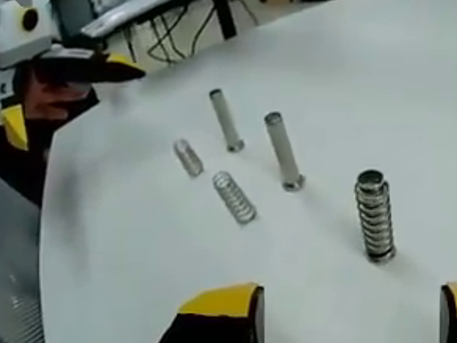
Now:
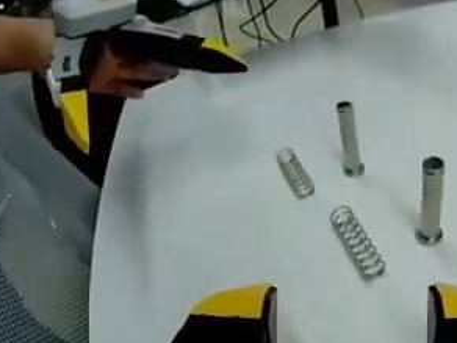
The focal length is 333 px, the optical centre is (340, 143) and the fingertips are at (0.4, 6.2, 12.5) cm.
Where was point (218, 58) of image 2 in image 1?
[123, 70]
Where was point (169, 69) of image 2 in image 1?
[85, 87]
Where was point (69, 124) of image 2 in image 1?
[12, 134]
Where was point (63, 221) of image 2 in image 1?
[11, 242]
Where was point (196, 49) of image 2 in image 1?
[103, 64]
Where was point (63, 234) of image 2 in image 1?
[12, 255]
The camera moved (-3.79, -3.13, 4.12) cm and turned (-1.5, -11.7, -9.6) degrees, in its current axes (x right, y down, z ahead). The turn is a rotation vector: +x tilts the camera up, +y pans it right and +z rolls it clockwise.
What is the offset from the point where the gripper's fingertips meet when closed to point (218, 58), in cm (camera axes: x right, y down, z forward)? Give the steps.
Match in image 1: (123, 70)
Lens distortion: too large to triangulate
Depth ~ 27.0 cm
Right of the camera ~ -10.7 cm
Down from the camera ~ -7.4 cm
Offset = (right, down, depth) - fingertips = (-10.7, -7.4, 27.0) - (0.4, 6.2, 12.5) = (-11.1, -13.6, 14.5) cm
If I closed now, would that point be between the fingertips? no
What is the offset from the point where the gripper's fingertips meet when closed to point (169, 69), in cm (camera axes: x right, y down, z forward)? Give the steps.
Match in image 1: (85, 87)
Lens distortion: too large to triangulate
Depth ~ 27.8 cm
Right of the camera ~ -16.1 cm
Down from the camera ~ -6.9 cm
Offset = (right, down, depth) - fingertips = (-16.1, -6.9, 27.8) - (0.4, 6.2, 12.5) = (-16.5, -13.1, 15.3) cm
If I closed now, would that point be between the fingertips? no
